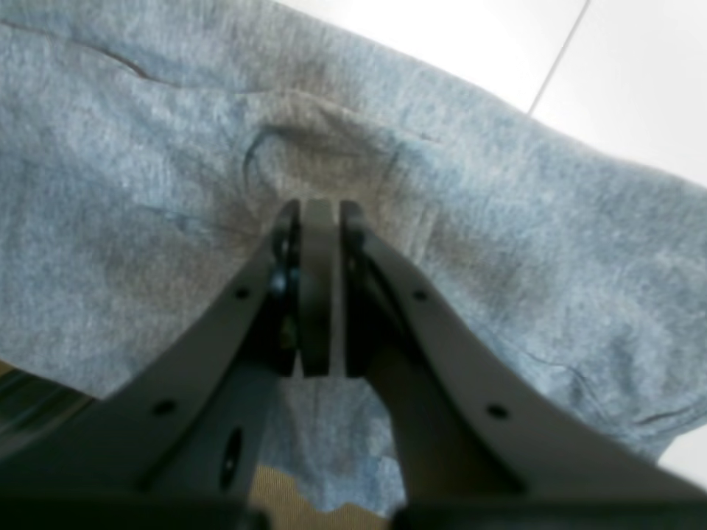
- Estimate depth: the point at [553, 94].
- 17.6 centimeters.
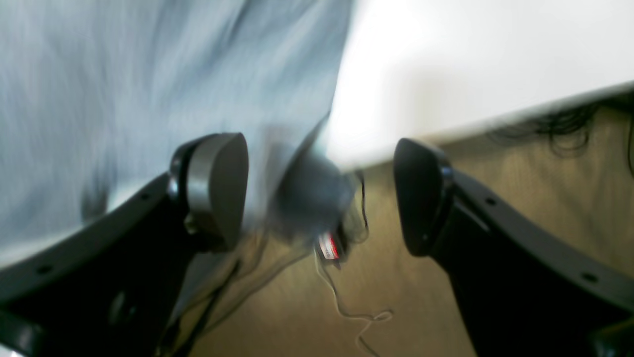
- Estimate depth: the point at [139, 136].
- 21.2 centimeters.
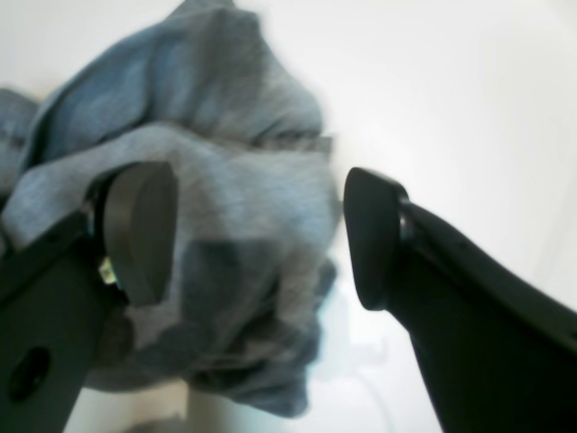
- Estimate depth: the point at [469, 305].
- 6.5 centimeters.
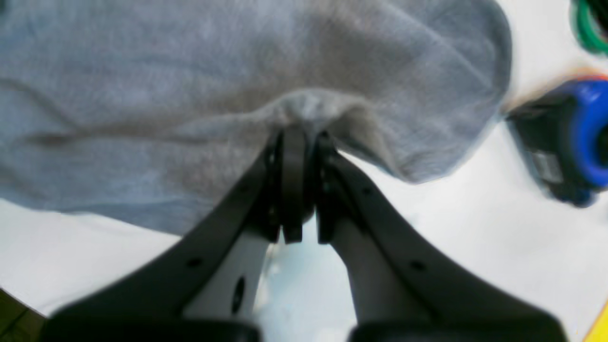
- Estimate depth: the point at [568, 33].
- 20.2 centimeters.
